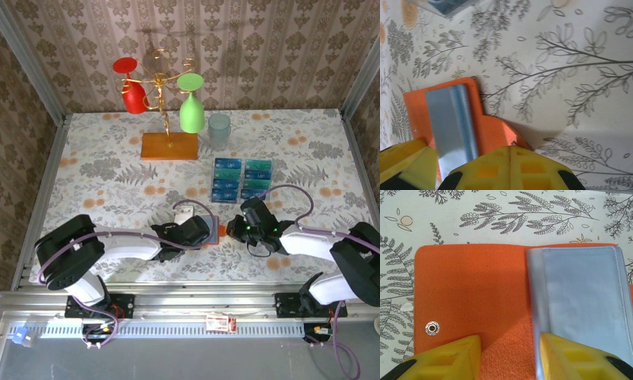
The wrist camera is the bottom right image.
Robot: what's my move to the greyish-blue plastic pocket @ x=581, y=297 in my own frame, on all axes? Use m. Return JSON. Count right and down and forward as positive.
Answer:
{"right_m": 0.048, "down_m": -0.020, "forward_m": 0.020}
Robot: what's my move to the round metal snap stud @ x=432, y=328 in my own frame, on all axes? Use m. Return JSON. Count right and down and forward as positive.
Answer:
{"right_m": -0.048, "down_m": -0.008, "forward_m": 0.003}
